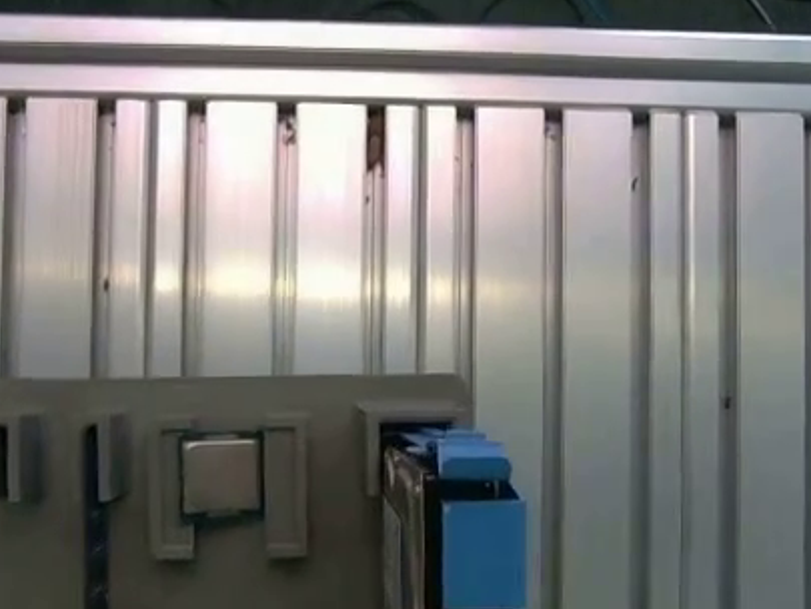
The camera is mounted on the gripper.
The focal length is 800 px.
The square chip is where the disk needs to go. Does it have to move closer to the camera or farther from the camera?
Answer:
farther
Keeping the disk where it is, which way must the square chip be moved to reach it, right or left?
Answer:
right
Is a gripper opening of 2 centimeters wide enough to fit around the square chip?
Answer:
no
